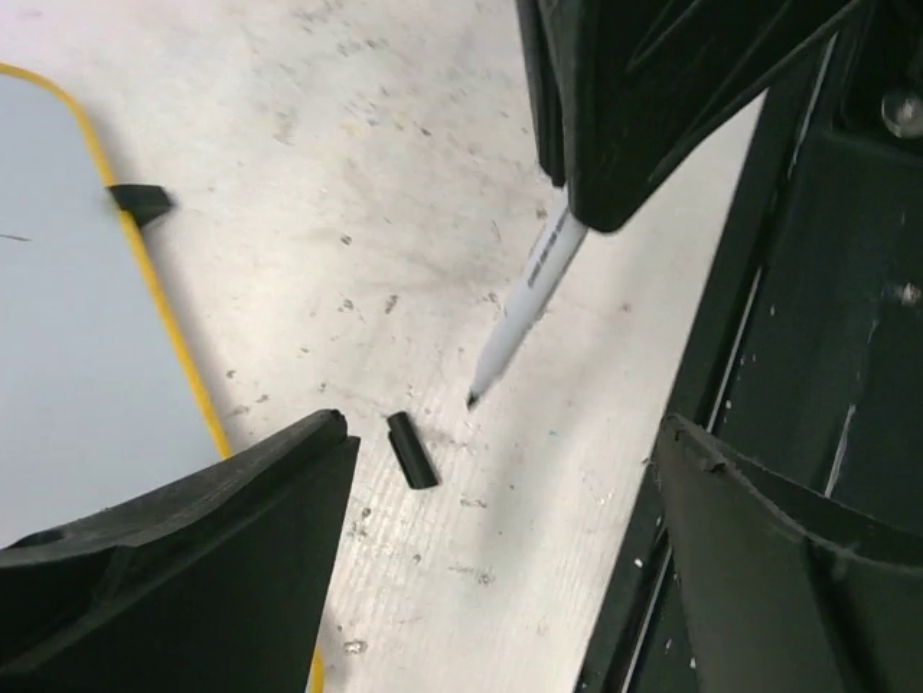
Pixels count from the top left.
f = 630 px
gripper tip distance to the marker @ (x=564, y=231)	4.8cm
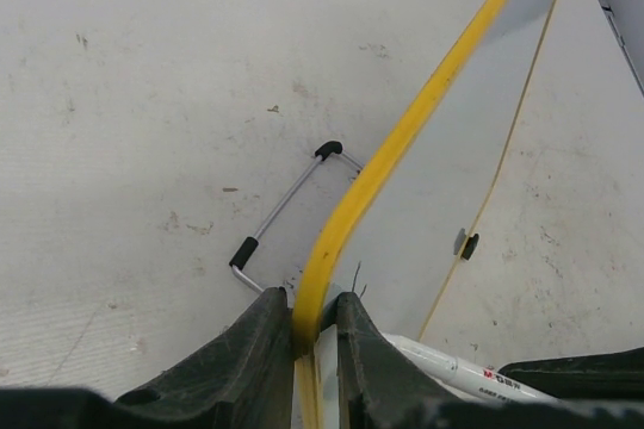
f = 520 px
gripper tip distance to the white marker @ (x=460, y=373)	5.8cm
